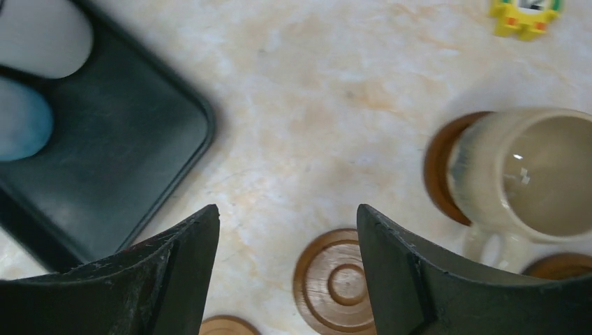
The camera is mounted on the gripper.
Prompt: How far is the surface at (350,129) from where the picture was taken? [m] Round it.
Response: That's 0.30 m.

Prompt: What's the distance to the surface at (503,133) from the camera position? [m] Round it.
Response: Roughly 0.20 m from the viewpoint.

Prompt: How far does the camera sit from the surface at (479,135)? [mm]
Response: Depth: 220 mm.

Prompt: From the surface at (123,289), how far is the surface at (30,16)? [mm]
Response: The distance is about 298 mm.

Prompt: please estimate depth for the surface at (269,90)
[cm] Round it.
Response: Looks like 31 cm.

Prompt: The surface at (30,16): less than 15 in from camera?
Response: Yes

